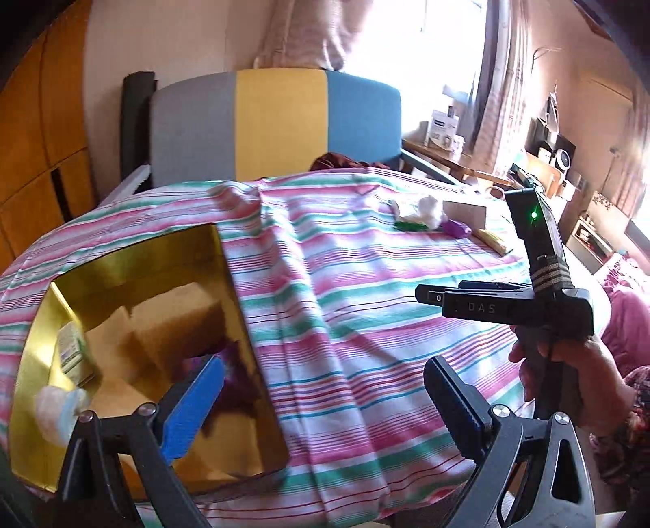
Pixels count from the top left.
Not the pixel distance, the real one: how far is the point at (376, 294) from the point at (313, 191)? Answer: Approx. 29.2 cm.
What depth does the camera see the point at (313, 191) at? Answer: Approx. 48.0 cm.
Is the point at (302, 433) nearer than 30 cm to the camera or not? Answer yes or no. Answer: Yes.
